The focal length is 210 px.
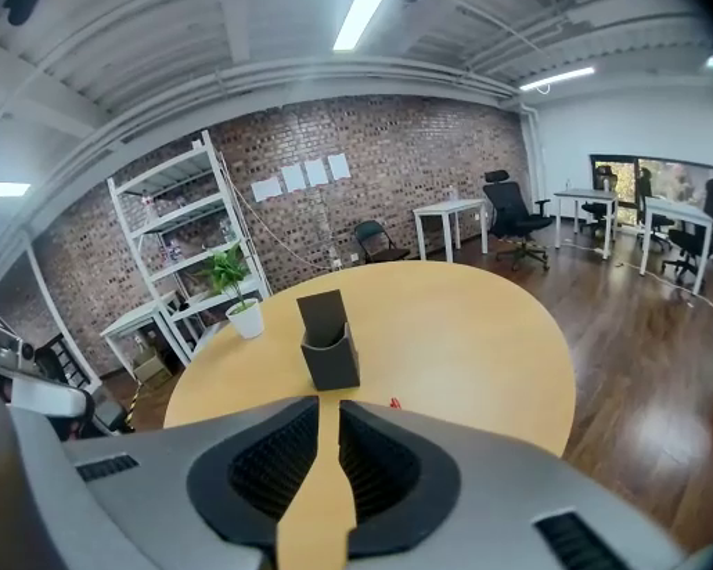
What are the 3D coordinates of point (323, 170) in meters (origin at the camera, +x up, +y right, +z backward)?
(1.303, -0.354, -2.204)

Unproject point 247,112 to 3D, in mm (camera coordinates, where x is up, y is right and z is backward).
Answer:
(1866, -1104, -1693)

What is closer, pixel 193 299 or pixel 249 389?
pixel 249 389

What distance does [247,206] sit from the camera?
6.506 ft

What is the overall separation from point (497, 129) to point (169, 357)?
624.9 cm

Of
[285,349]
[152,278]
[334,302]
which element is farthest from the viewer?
[152,278]

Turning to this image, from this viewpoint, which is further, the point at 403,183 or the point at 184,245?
the point at 403,183

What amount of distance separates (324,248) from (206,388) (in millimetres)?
2150

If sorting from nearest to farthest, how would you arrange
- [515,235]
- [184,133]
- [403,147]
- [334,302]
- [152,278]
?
[334,302] → [152,278] → [184,133] → [515,235] → [403,147]

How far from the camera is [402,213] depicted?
2742 mm

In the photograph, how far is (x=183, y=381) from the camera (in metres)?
0.44

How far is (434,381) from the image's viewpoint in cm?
32.3

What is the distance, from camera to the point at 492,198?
2292 mm

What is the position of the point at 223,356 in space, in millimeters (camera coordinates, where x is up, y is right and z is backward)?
(-210, -388, -522)

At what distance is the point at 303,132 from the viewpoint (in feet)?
6.59

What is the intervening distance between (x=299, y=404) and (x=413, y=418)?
0.06 meters

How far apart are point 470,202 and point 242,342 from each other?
2.91 m

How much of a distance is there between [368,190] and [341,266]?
1007mm

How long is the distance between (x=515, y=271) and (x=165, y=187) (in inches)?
150.45

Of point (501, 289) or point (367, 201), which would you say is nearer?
point (501, 289)

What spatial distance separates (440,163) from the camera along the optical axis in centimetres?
279.9

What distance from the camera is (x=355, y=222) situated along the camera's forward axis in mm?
2511

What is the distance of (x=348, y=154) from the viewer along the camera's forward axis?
2273mm
